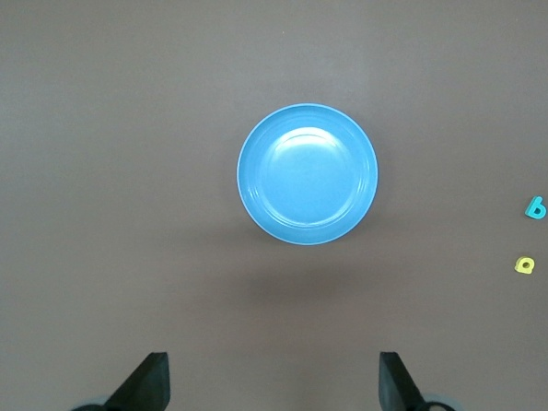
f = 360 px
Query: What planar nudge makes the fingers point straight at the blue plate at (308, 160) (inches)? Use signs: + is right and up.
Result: +1.0, +4.9
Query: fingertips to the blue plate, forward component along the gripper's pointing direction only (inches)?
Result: 14.3
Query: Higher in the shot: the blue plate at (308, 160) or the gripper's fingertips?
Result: the blue plate at (308, 160)
